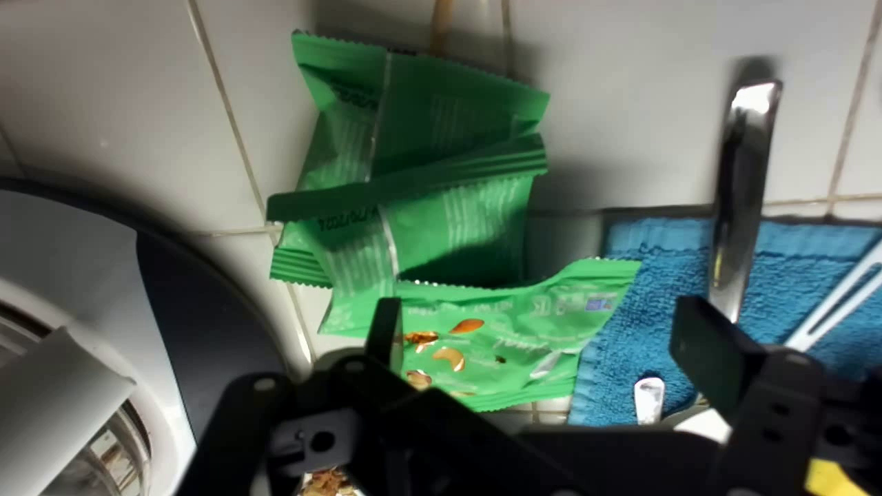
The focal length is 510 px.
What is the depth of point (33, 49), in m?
0.20
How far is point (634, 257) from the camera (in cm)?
19.5
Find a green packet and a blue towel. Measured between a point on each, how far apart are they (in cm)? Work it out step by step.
Green packet: pixel (408, 198), depth ≈ 14.5 cm
Blue towel: pixel (807, 255), depth ≈ 18.7 cm
Gap in the image plane ≈ 14.5 cm
Depth gap = 18.7 - 14.5 = 4.2 cm
Straight-line distance = √(gap in the image plane² + depth gap²) = √(14.5² + 4.2²) = 15.1 cm
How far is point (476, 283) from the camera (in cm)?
17.2
